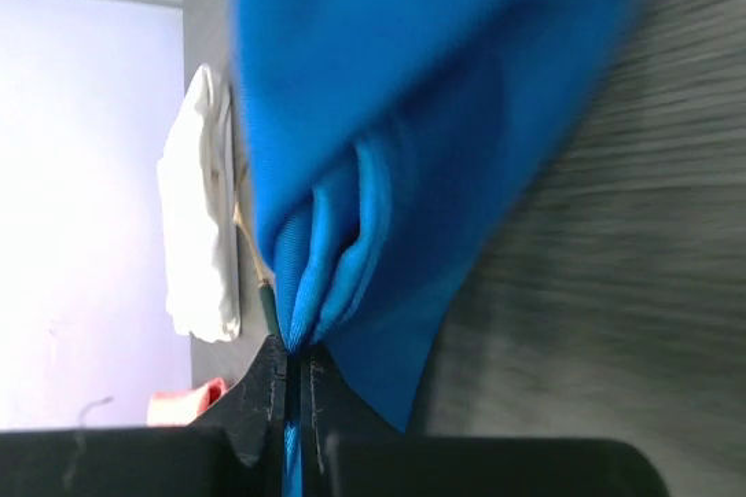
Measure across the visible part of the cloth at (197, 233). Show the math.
Real size ~ 21.9 cm
Edges: (191, 82), (202, 340)
Size in pixels = sqrt((202 - 191)**2 + (340 - 82)**2) = 258 px
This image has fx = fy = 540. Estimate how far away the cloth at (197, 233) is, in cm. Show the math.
Depth = focal length * real size / size in pixels = 540 * 21.9 / 258 = 45.8 cm
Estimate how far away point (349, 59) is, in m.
0.12
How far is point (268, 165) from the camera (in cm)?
12.7
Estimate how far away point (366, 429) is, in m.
0.09
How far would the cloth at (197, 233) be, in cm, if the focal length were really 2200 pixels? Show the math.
Depth = focal length * real size / size in pixels = 2200 * 21.9 / 258 = 186.7 cm
